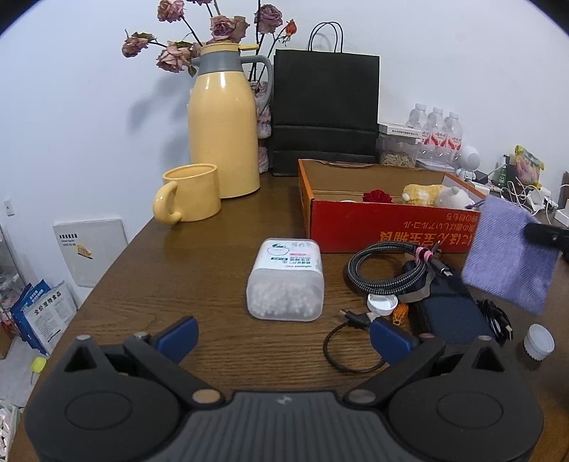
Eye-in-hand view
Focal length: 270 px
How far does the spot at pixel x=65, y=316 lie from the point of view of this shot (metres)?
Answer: 0.947
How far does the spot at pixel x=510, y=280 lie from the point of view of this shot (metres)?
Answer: 0.179
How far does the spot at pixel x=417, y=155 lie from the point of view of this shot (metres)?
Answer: 0.649
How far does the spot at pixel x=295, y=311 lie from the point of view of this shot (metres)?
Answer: 0.224
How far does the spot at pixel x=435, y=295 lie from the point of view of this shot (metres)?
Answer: 0.213
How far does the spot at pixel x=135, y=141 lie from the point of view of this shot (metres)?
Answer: 0.670
